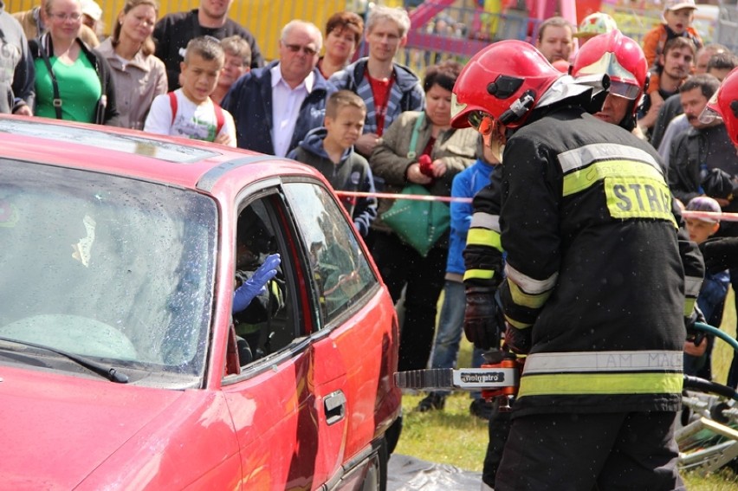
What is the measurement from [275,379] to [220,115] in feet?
23.9

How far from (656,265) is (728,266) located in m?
4.80

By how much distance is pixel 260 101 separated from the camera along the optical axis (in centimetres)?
1402

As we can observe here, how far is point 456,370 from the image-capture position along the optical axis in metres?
7.26

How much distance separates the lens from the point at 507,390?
7.49 metres

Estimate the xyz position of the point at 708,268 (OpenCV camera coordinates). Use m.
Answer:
(1.92, 0.13, 11.68)

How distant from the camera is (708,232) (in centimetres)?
1282

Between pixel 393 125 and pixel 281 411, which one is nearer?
pixel 281 411

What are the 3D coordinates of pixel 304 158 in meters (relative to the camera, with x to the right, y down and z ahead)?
(-0.41, -0.56, 13.14)

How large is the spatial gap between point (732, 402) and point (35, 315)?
19.2ft

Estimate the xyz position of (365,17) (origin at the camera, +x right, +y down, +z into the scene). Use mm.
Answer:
(-44, -2544, 23125)

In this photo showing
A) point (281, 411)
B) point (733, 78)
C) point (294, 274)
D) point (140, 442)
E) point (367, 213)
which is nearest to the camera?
point (140, 442)

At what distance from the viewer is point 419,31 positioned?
21440mm

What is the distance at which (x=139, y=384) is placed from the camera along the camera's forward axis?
5418 mm

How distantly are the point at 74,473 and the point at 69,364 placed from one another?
959 millimetres

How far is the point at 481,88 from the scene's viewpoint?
7739 millimetres

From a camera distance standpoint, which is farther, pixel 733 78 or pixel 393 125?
pixel 393 125

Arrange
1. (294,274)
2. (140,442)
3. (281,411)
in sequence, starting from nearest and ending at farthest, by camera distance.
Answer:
(140,442) < (281,411) < (294,274)

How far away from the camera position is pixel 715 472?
11.3m

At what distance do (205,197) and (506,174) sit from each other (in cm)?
115

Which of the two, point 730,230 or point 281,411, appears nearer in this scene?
point 281,411

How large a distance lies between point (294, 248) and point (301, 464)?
123 centimetres

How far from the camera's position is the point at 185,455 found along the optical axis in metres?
4.99
